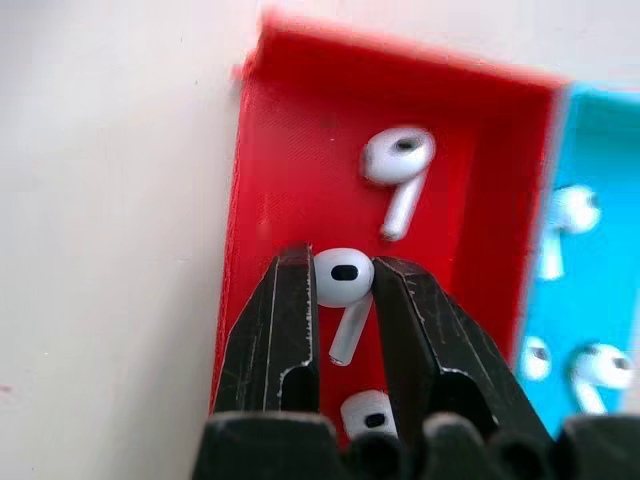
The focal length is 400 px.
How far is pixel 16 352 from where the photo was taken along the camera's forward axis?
0.106 m

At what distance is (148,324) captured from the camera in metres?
0.112

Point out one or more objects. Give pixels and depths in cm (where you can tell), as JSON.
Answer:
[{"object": "teal tray", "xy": [590, 140]}, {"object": "red tray", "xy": [281, 119], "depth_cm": 10.9}, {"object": "earbuds", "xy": [343, 279], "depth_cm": 9.4}]

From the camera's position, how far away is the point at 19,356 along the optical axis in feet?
0.350

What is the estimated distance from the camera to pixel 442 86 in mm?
98

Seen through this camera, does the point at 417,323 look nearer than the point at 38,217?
Yes

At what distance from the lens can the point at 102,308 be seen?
10.9 cm

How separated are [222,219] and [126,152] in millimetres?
31

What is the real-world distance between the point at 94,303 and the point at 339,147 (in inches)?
3.20

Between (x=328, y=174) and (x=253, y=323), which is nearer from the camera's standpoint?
(x=253, y=323)

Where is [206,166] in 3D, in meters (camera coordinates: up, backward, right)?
(0.020, -0.110, -0.030)

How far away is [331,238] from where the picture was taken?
0.116 meters

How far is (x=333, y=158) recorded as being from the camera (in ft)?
0.369

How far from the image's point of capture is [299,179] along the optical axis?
112 millimetres

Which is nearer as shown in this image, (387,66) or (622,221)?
(387,66)

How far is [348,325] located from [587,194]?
0.084 metres

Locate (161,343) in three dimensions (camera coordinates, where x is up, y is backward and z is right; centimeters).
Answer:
(-3.0, -11.3, -4.4)

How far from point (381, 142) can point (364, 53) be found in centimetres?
2.9
